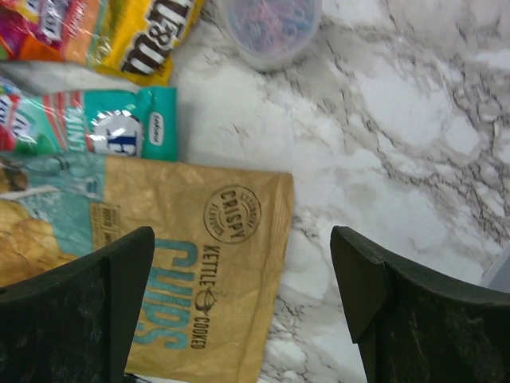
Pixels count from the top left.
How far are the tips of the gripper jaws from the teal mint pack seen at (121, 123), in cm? Around 12.5 cm.
